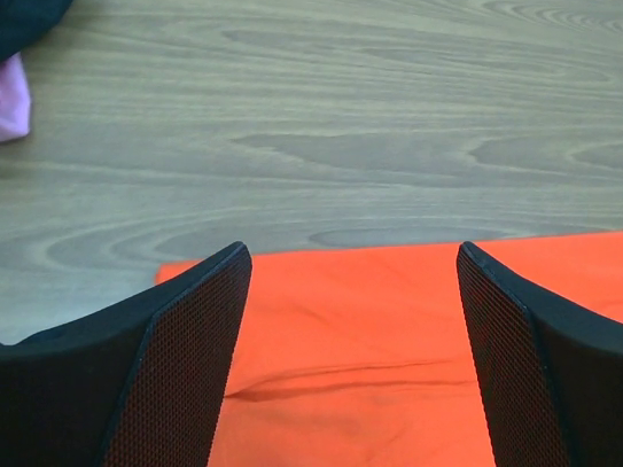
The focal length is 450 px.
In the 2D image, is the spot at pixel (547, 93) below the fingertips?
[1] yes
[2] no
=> 2
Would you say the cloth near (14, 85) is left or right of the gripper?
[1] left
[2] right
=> 1
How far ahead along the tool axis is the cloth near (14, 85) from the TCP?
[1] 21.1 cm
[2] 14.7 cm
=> 2
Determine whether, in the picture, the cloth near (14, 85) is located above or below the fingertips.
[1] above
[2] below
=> 1
